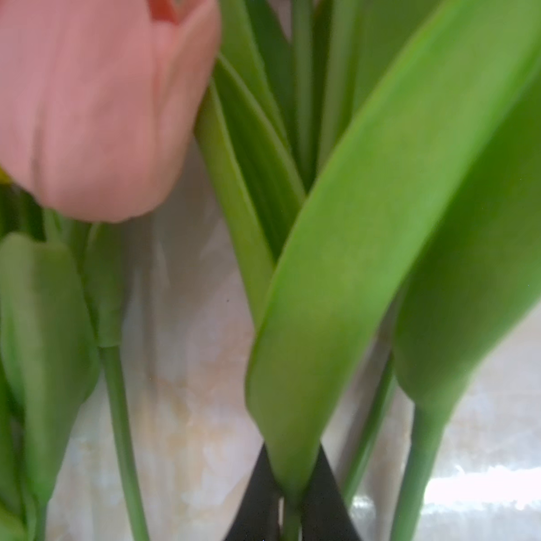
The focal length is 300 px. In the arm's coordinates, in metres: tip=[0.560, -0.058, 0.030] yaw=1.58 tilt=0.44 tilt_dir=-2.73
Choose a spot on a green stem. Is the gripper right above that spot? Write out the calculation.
Green stem: pixel (137, 513)
Where the gripper would land: (293, 422)
Gap right in the image ≈ -0.059 m
Gap up in the image ≈ -0.036 m
Image right, in the arm's axes = (cos(yaw), sin(yaw)) = (cos(1.58), sin(1.58)) = (-0.009, 1.000)
Image up, in the arm's axes = (-sin(yaw), cos(yaw)) = (-1.000, -0.009)
Move = gap right × image right + gap up × image up = -0.059 × (-0.009, 1.000) + (-0.036) × (-1.000, -0.009) = (0.037, -0.059) m
Target = tip + move = (0.560, -0.058) + (0.037, -0.059) = (0.597, -0.117) m
Distance to move = √(0.037² + (-0.059)²) = 0.070 m
Lined up (within 0.02 m)? 0.070 ≥ 0.02, so no
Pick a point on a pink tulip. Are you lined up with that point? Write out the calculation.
Pink tulip: pixel (86, 75)
Where the gripper would land: (293, 422)
Gap right in the image ≈ -0.025 m
Gap up in the image ≈ 0.083 m
Image right, in the arm's axes = (cos(yaw), sin(yaw)) = (cos(1.58), sin(1.58)) = (-0.009, 1.000)
Image up, in the arm's axes = (-sin(yaw), cos(yaw)) = (-1.000, -0.009)
Move = gap right × image right + gap up × image up = -0.025 × (-0.009, 1.000) + 0.083 × (-1.000, -0.009) = (-0.083, -0.026) m
Target = tip + move = (0.560, -0.058) + (-0.083, -0.026) = (0.477, -0.084) m
Distance to move = √((-0.083)² + (-0.026)²) = 0.087 m
Lined up (within 0.02 m)? 0.087 ≥ 0.02, so no
